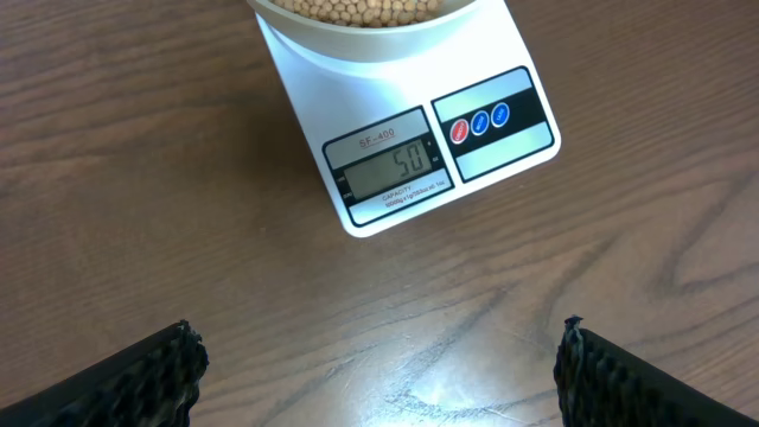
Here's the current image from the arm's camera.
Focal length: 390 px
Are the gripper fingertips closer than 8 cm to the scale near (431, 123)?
no
